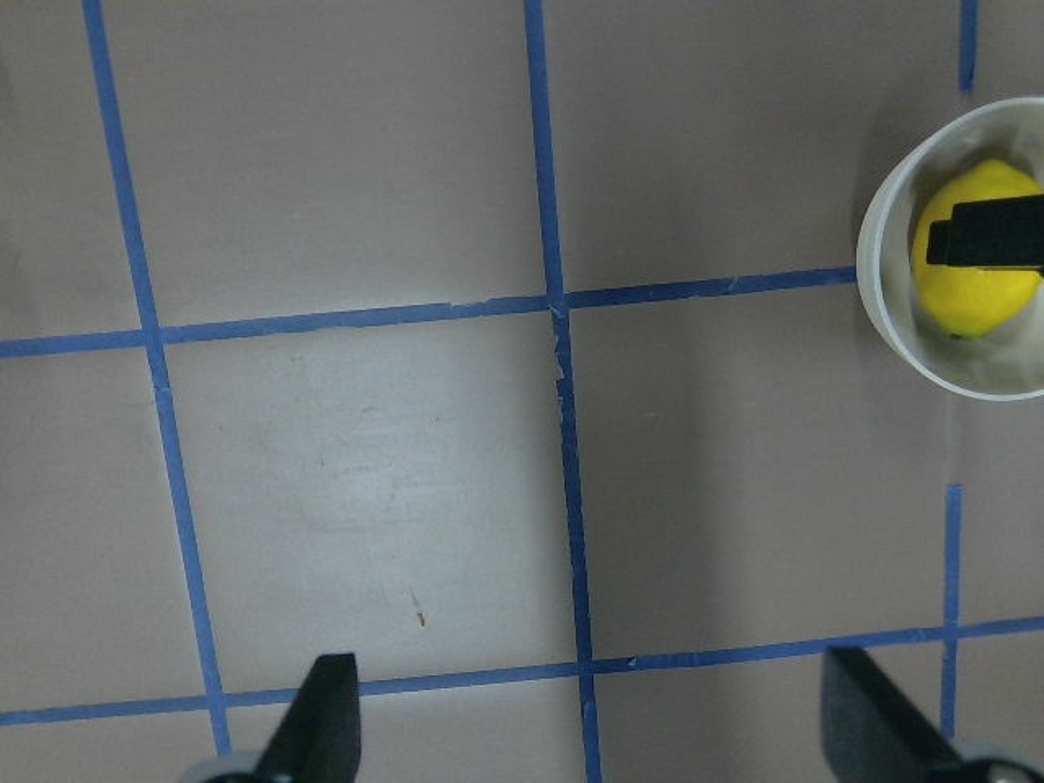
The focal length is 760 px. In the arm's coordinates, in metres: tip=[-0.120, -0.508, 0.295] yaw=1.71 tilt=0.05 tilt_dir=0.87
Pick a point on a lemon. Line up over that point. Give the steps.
Lemon: pixel (969, 302)
Where the gripper would land: (534, 415)
Offset right in the picture ≈ 0.232 m
Offset up in the picture ≈ 0.063 m
Picture right, in the arm's axes = (cos(yaw), sin(yaw)) = (cos(1.71), sin(1.71)) = (-0.139, 0.990)
Picture up, in the arm's axes = (-sin(yaw), cos(yaw)) = (-0.990, -0.139)
Move = offset right * picture right + offset up * picture up = 0.232 * (-0.139, 0.990) + 0.063 * (-0.990, -0.139) = (-0.095, 0.221) m
New position = tip + move = (-0.120, -0.508) + (-0.095, 0.221) = (-0.215, -0.287) m
Distance to move = sqrt((-0.095)^2 + 0.221^2) = 0.241 m
Lined up before the move (within 0.02 m)? 0.241 >= 0.02, so no
